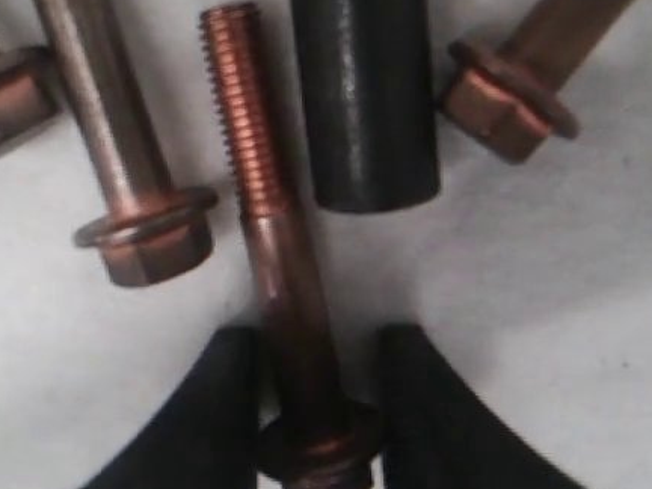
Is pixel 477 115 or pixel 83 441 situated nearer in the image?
pixel 477 115

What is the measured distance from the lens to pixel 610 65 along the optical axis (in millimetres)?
110

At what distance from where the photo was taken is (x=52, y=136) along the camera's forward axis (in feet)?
0.358

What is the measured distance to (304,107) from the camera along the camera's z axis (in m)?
0.099

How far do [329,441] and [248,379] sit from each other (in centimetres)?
1.6

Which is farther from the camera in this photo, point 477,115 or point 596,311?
point 596,311

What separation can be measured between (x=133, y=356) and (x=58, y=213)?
0.087ft

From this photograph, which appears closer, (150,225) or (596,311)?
(150,225)

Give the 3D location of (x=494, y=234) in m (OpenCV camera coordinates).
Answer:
(0.026, -0.002, 0.119)

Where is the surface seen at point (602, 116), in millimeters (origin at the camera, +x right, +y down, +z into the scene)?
(42, -19, 113)

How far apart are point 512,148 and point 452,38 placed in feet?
0.069

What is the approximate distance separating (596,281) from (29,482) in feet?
0.327

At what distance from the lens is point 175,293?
0.119 metres

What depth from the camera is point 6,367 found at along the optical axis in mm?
122

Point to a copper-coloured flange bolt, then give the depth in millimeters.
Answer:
[281, 270], 104 millimeters

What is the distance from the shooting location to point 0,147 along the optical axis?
9.4 centimetres

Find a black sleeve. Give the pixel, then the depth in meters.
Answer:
(364, 73), 0.092 meters

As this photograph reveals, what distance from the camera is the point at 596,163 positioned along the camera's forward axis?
0.378 ft

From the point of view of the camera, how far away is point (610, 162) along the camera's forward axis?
115 millimetres
